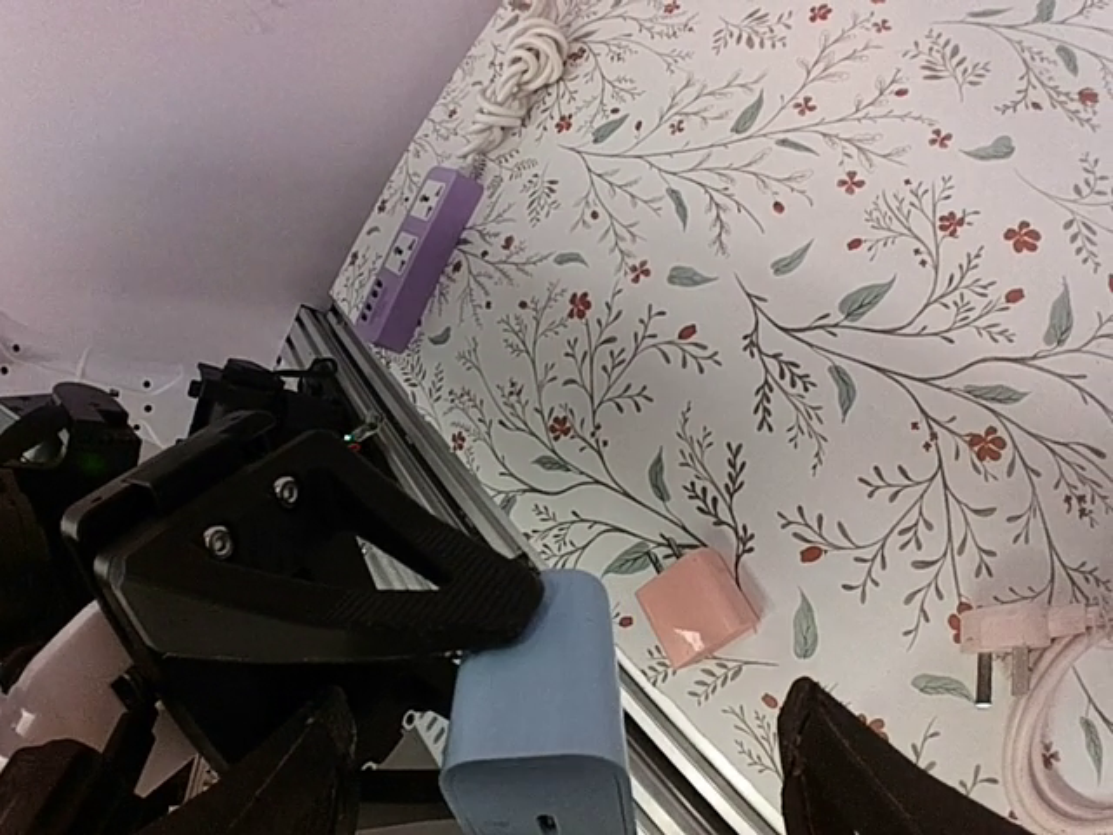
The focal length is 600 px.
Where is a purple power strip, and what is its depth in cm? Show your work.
Location: (414, 260)
Edge pixels: (374, 345), (461, 169)
Span in pixels = √((461 - 374)² + (345 - 169)²) = 196 px
Actual span ≈ 16.0 cm
Depth = focal length × actual span / span in pixels = 600 × 16.0 / 196 = 49.0 cm
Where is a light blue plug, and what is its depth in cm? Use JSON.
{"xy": [536, 698], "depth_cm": 7.9}
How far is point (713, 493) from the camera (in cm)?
28.2
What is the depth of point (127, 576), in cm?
8.9
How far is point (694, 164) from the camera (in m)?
0.331
